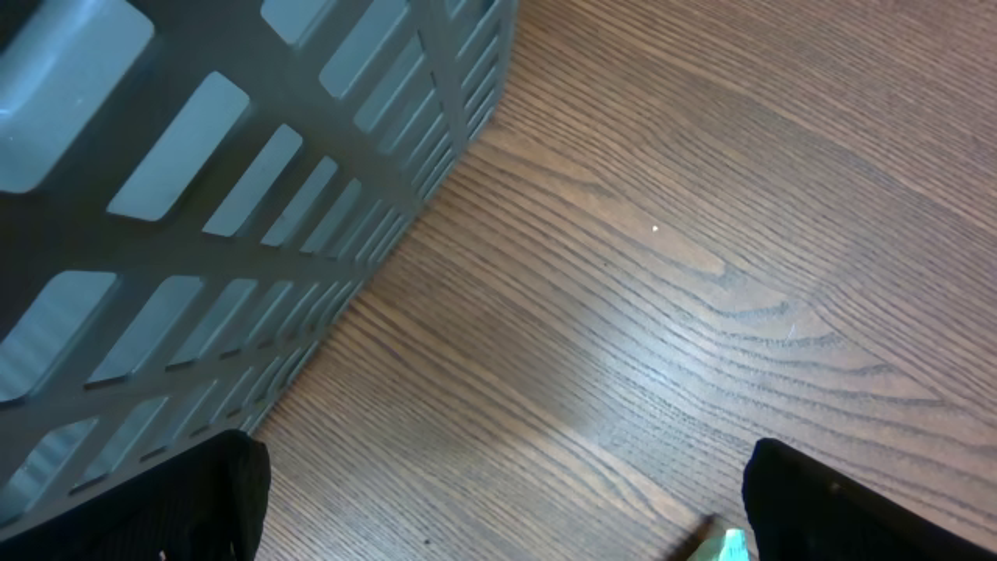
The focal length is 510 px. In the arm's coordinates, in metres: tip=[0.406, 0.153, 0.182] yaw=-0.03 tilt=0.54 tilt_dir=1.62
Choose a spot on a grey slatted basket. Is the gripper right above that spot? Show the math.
Grey slatted basket: at (203, 189)
Where the gripper would land: (514, 371)
Gap right in the picture ≈ -0.061 m
Gap up in the picture ≈ 0.053 m
Picture right, in the arm's axes = (cos(yaw), sin(yaw)) = (cos(-0.03), sin(-0.03)) = (1.000, -0.030)
Picture up, in the arm's axes = (-sin(yaw), cos(yaw)) = (0.030, 1.000)
Move = gap right · picture right + gap up · picture up = -0.061 · (1.000, -0.030) + 0.053 · (0.030, 1.000) = (-0.059, 0.055) m
Target = tip + move = (0.406, 0.153) + (-0.059, 0.055) = (0.347, 0.208) m
Length of the move = √((-0.059)² + 0.055²) = 0.081 m
Lined up (within 0.02 m)? 0.081 ≥ 0.02, so no
